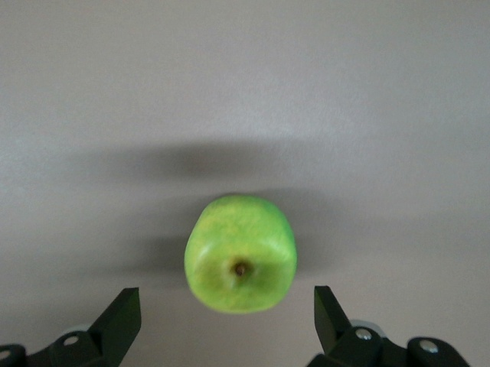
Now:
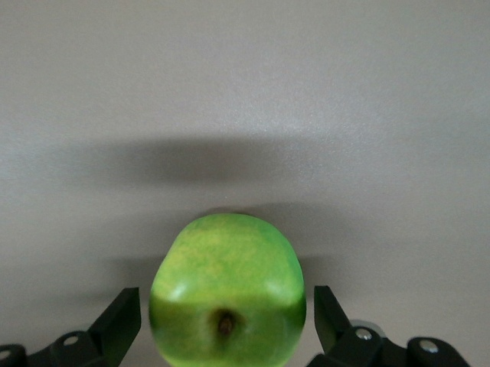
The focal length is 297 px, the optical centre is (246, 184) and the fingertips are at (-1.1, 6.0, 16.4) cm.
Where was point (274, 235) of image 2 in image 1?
[273, 208]
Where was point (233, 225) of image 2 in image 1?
[243, 201]
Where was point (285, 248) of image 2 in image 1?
[281, 217]
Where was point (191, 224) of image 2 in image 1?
[212, 203]
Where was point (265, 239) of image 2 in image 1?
[266, 211]
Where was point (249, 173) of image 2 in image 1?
[253, 167]
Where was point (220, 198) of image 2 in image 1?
[231, 185]
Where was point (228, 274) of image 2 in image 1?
[242, 232]
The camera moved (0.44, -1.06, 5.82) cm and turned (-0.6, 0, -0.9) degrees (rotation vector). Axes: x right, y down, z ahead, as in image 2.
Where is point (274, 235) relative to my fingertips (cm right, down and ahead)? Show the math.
In image 1: (273, 208)
Lens distortion: small
Without the rotation = (273, 208) rotated by (0.6, 0, 0.9) degrees = (273, 205)
Parallax in y = 205 - 235 = -30 px
Pixels from centre = 205 - 184 = 21 px
Depth = (focal length × move down - pixels from centre × move ahead) / parallax = (297 × (-1.06) - 21 × 5.82) / (-30) = (-314.82 - 122.22) / (-30) = -437.04 / (-30) = 14.6 cm
Right of the camera = (x - centre x) × depth / focal length = (274 - 246) × 14.6 / 297 = 1.4 cm
Down from the camera = (y - centre y) × depth / focal length = (235 - 184) × 14.6 / 297 = 2.5 cm
From the fingertips = (right, down, depth) - fingertips = (1.4, 2.5, 14.6) - (-1.1, 6.0, 16.4) = (2.5, -3.5, -1.8) cm
Would the fingertips close on that exact spot? no
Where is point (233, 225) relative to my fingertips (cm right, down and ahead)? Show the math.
In image 1: (243, 201)
Lens distortion: small
Without the rotation = (243, 201) rotated by (0.6, 0, 0.9) degrees = (243, 198)
Parallax in y = 198 - 225 = -27 px
Pixels from centre = 198 - 184 = 14 px
Depth = (focal length × move down - pixels from centre × move ahead) / parallax = (297 × (-1.06) - 14 × 5.82) / (-27) = (-314.82 - 81.48) / (-27) = -396.3 / (-27) = 14.7 cm
Right of the camera = (x - centre x) × depth / focal length = (233 - 246) × 14.7 / 297 = -0.6 cm
Down from the camera = (y - centre y) × depth / focal length = (225 - 184) × 14.7 / 297 = 2.0 cm
From the fingertips = (right, down, depth) - fingertips = (-0.6, 2.0, 14.7) - (-1.1, 6.0, 16.4) = (0.5, -4.0, -1.7) cm
Would the fingertips close on that exact spot? no
